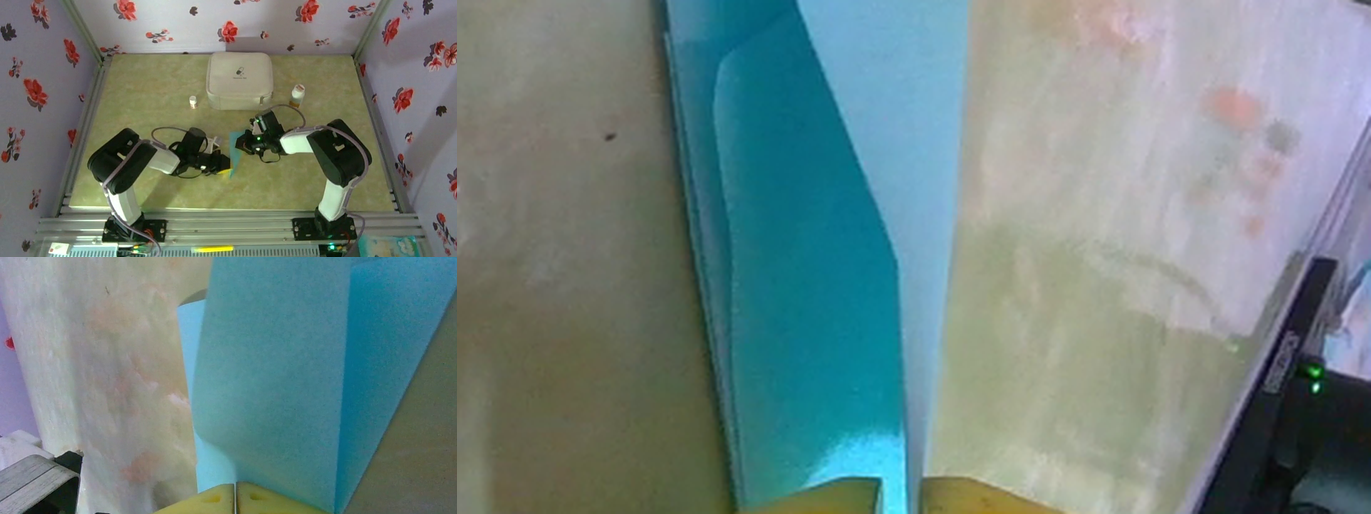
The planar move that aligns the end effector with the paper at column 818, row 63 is 0.7 centimeters left and 4.0 centimeters up.
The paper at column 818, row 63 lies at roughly 8.2 centimeters from the camera.
